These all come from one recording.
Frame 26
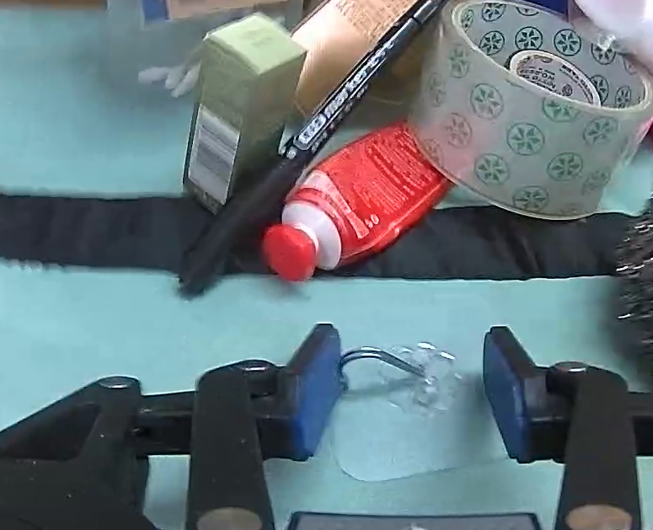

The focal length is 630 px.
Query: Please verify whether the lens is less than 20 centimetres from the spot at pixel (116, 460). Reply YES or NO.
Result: YES.
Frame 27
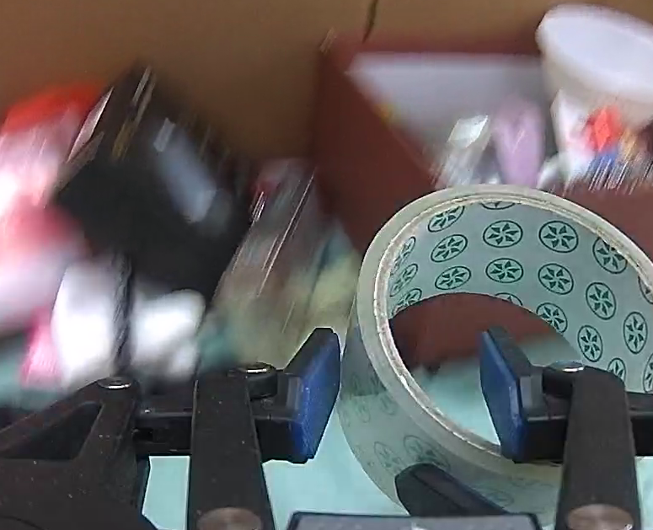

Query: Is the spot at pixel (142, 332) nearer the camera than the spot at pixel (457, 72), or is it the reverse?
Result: The spot at pixel (142, 332).
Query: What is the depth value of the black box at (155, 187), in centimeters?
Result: About 27.9 centimetres.
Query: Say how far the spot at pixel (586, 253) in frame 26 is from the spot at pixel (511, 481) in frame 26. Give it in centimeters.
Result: About 9.3 centimetres.
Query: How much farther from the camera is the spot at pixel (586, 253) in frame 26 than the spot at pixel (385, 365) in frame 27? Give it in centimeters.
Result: 7.5 centimetres.
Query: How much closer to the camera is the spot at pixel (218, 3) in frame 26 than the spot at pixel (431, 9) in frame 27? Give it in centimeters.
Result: 16.2 centimetres.
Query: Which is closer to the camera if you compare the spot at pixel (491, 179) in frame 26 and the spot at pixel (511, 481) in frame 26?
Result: The spot at pixel (511, 481) in frame 26.
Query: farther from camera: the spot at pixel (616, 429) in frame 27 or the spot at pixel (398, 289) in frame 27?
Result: The spot at pixel (398, 289) in frame 27.
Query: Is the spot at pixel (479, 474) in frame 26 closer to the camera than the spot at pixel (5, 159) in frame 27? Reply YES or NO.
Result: YES.
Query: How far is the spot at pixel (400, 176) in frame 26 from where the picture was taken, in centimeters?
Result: About 21.8 centimetres.
